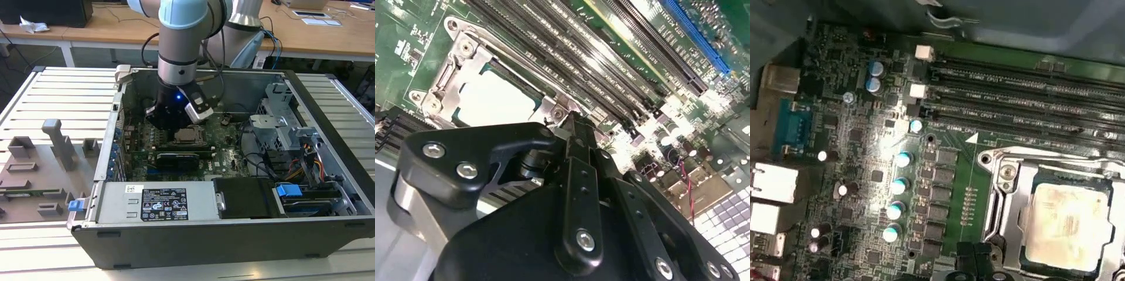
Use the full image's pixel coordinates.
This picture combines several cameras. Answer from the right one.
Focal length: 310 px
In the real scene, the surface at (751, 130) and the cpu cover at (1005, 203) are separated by 133 mm, point to point.
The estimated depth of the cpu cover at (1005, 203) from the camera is 166 mm.
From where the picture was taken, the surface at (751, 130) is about 153 mm away.
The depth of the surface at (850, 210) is 179 mm.
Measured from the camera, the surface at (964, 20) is 155 mm away.
